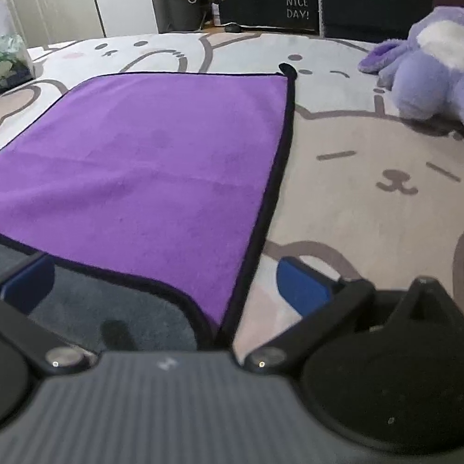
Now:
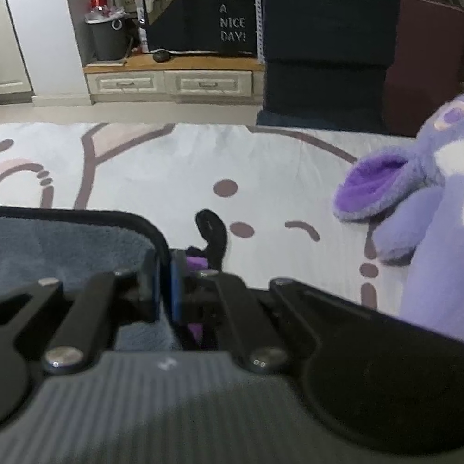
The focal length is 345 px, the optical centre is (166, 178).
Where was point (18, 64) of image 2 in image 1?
[97, 31]
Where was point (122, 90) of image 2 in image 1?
hidden
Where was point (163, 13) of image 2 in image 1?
out of view
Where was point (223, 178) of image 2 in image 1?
[294, 54]
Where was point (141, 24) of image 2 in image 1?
out of view
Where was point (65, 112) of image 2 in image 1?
hidden
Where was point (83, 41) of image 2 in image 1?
[160, 13]
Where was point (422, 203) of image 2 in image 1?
[406, 55]
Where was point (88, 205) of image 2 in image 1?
[212, 63]
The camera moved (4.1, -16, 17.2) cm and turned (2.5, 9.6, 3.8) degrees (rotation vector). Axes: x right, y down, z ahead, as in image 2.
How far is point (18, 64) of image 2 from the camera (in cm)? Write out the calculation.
Match in image 1: (97, 31)
Lens distortion: too large to triangulate
Estimated depth ≈ 209.7 cm
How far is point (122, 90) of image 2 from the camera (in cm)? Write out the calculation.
Match in image 1: hidden, so can't triangulate
Estimated depth ≈ 202.0 cm
